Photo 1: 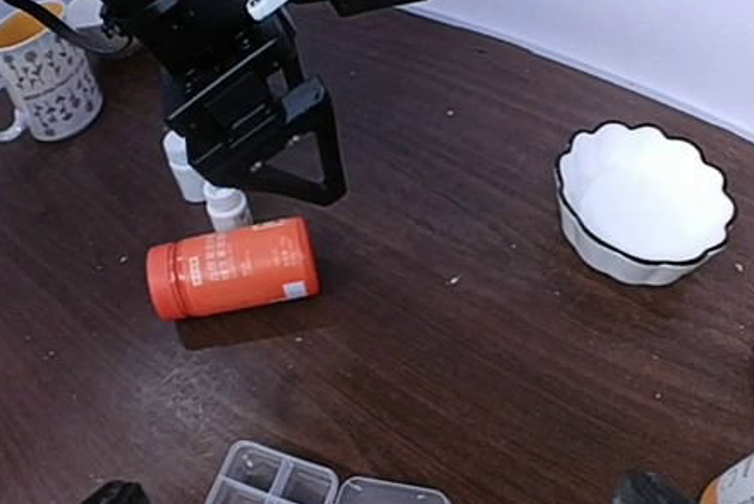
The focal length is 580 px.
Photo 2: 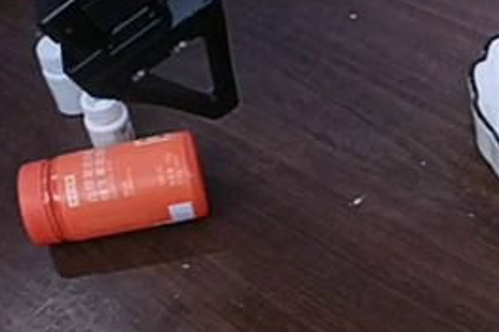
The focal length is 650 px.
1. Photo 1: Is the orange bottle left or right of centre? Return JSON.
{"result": "left"}
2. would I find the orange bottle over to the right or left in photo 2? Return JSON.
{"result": "left"}
